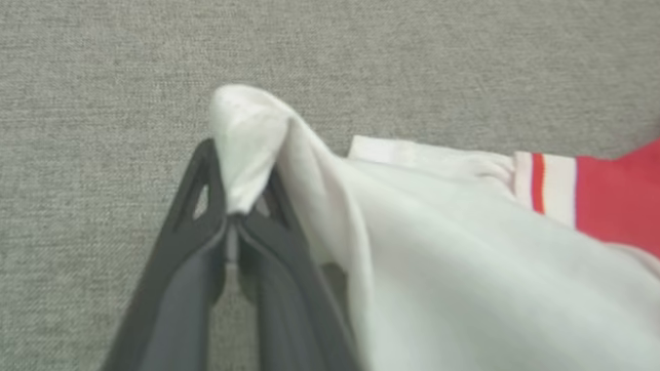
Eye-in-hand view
the spot at pixel (257, 201) depth (from camera) (metres): 0.088
camera proximity the spot at pixel (154, 94) vs the spot at pixel (14, 370): spot at pixel (14, 370)
the spot at pixel (472, 50) camera range (metres): 0.203
the spot at pixel (310, 284) depth from viewpoint (metres): 0.073
depth at the spot at pixel (197, 245) (metres): 0.076
point-to-point distance the spot at pixel (14, 370)–the spot at pixel (472, 50) (metres): 0.185
